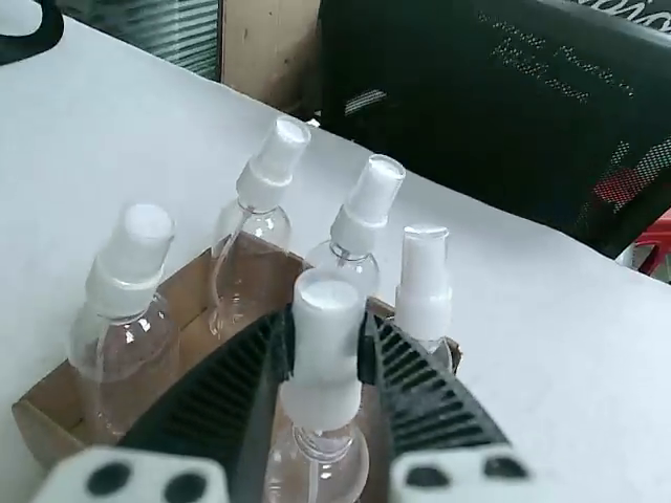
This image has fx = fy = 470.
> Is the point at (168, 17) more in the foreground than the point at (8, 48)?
no
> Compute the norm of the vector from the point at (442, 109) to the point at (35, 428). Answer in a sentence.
The real-world distance between the point at (442, 109) and the point at (35, 428) is approximately 18.4 in.
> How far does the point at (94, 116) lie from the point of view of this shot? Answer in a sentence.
In camera coordinates, the point at (94, 116) has a depth of 17.9 in.
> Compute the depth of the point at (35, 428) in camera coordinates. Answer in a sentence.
The camera is separated from the point at (35, 428) by 7.9 in.
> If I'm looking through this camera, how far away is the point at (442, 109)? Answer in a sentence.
The depth of the point at (442, 109) is 20.7 in.
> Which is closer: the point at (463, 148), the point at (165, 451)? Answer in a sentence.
Between the point at (463, 148) and the point at (165, 451), the one that comes first in depth is the point at (165, 451).
